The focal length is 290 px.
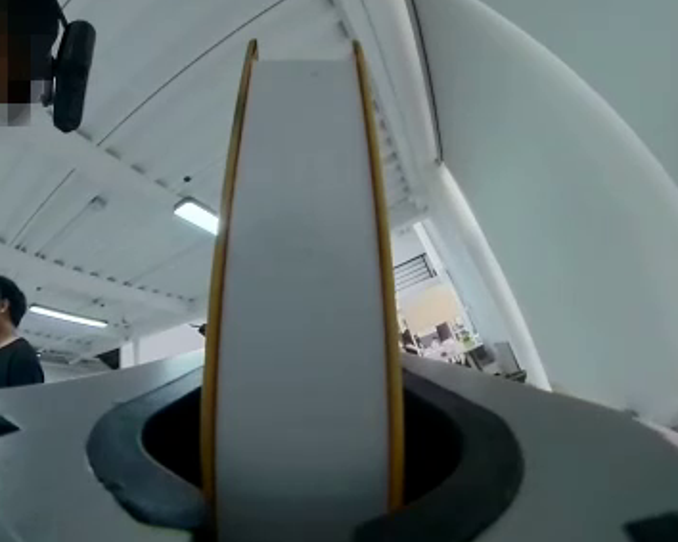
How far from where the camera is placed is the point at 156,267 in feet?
9.27

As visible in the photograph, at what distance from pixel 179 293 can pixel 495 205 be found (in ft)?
12.04

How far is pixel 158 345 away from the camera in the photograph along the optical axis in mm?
4426

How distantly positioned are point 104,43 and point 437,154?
2280mm

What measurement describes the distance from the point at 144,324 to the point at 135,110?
3602 mm

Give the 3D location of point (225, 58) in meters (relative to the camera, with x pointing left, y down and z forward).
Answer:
(0.614, -1.143, 1.242)

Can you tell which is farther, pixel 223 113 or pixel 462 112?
pixel 223 113

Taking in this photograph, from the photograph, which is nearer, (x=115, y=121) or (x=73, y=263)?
(x=115, y=121)

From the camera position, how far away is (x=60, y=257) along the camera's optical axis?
212.8cm

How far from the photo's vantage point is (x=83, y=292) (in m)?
2.76

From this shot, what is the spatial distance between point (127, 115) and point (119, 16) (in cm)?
60.8

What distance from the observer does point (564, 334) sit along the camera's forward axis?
1286 millimetres

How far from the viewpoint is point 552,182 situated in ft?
2.61

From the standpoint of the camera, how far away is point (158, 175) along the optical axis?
1.79 meters

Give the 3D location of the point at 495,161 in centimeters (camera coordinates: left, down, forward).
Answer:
(-67.9, -43.7, 112.8)

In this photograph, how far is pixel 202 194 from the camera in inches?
84.05

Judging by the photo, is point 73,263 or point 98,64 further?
point 73,263

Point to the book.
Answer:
[299,225]
